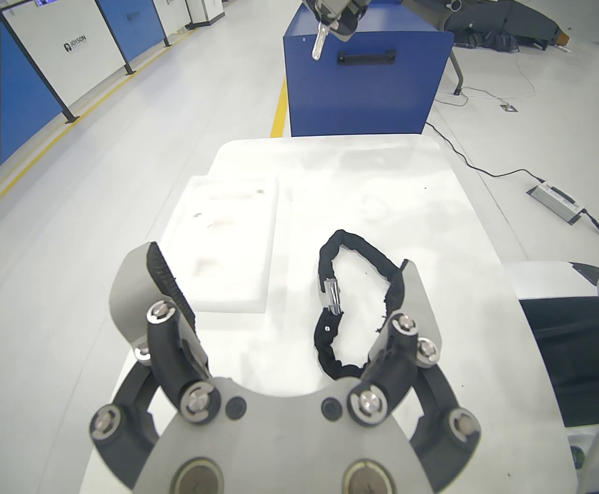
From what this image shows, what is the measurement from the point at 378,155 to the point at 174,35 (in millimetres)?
6069

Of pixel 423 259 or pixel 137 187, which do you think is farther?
pixel 137 187

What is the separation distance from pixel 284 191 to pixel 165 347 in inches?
18.59

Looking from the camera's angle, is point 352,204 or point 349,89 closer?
point 352,204

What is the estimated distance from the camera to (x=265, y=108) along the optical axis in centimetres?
202.6

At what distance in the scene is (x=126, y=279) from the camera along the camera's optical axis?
0.296 feet

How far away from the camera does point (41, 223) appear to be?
57.41 inches

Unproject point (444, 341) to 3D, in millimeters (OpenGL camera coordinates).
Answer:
(219, -126, -301)

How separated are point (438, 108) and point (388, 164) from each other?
6.367 ft

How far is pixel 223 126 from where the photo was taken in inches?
75.87

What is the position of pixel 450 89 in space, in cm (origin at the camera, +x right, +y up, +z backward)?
(156.9, 155.0, -201.6)

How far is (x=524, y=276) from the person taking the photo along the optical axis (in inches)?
23.86

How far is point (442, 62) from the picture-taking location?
0.511 metres

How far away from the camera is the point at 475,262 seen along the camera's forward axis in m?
0.367

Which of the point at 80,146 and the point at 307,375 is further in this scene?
the point at 80,146

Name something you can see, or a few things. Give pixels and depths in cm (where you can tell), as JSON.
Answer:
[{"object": "blue cabinet", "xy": [365, 79], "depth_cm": 56.2}, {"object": "chain", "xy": [328, 252]}]

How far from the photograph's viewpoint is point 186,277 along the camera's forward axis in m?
0.360

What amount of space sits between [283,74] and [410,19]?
2.350 meters
